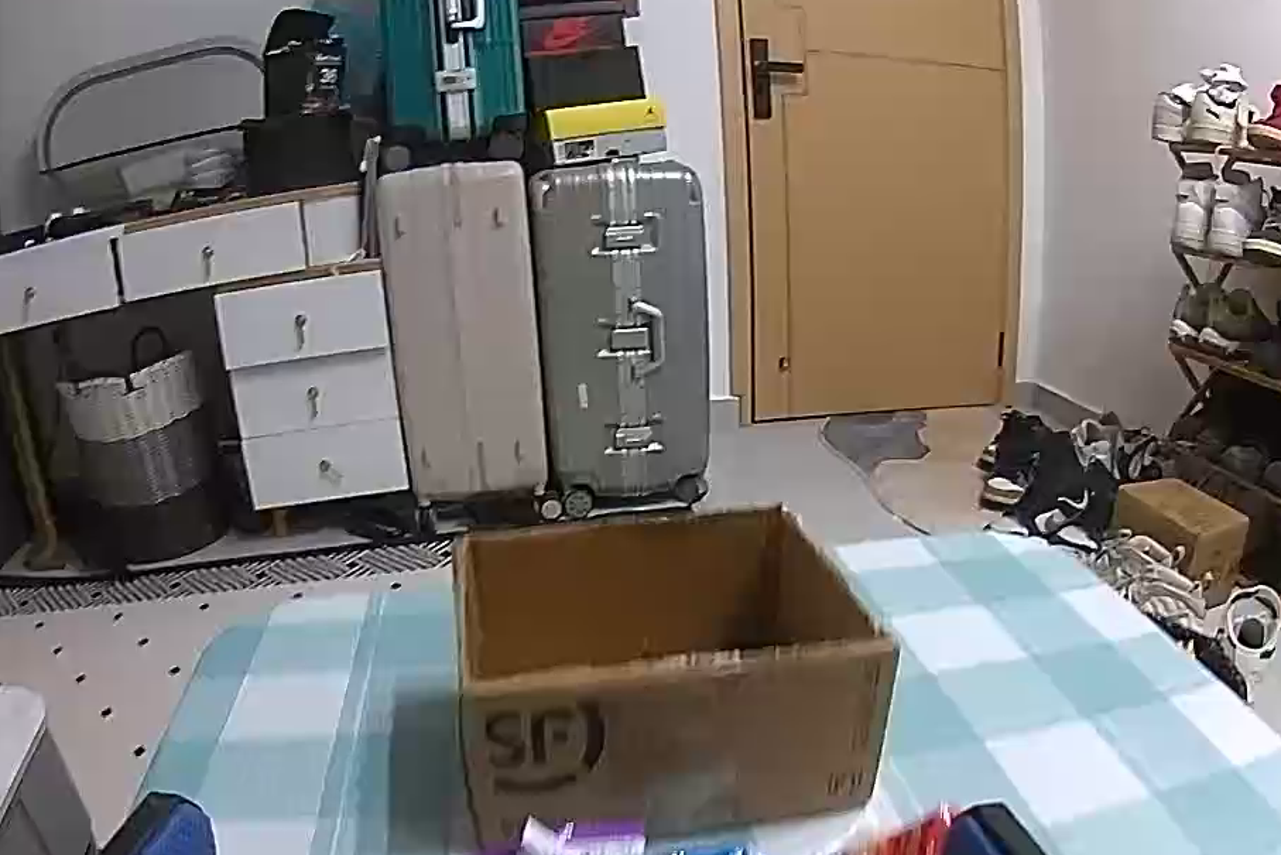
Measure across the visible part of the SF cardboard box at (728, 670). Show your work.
Physical span ≈ 19.9 cm
Edge pixels: (458, 696), (896, 655)
Span in the image = √((896 − 458)² + (696 − 655)²) = 440 px
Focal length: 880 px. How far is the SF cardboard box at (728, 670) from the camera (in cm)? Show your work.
Depth = focal length × physical span ÷ span in the image = 880 × 19.9 ÷ 440 = 39.8 cm
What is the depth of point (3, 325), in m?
1.568
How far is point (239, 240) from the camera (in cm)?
162.7
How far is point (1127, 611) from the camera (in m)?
0.580
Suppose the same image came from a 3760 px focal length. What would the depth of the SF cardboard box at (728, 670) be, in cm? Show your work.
Depth = focal length × physical span ÷ span in the image = 3760 × 19.9 ÷ 440 = 170.1 cm
